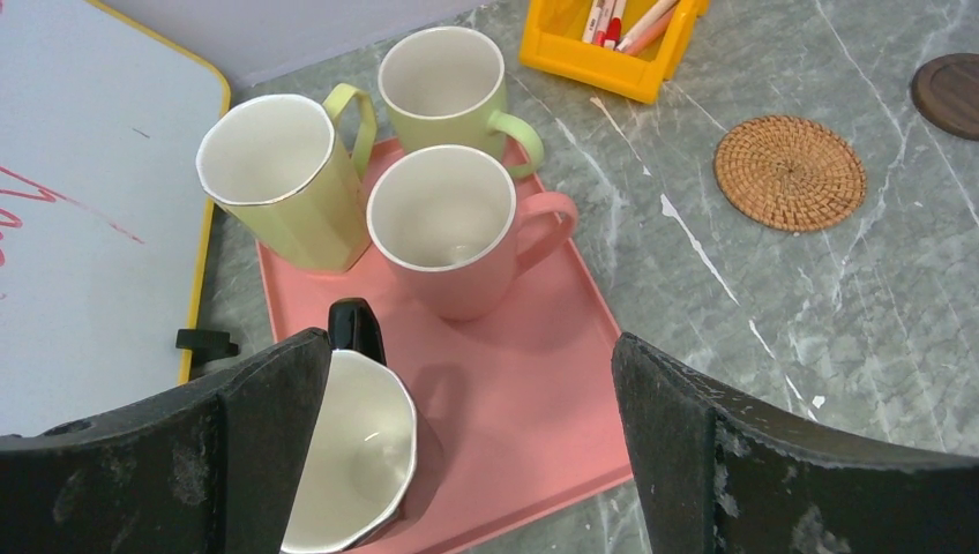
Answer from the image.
[request] Output the position of the pale pink cup minus the position of the fingertips, along camera axes x right, y down, z forward, in centimeters.
[reply] (-2.1, -6.1, 17.8)
[request] Report the 3D vector pointing from the gripper's fingertips to the woven-textured disc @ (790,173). Axes: x right, y down, z forward. Units: centimeters.
[reply] (23.5, -9.8, 22.6)
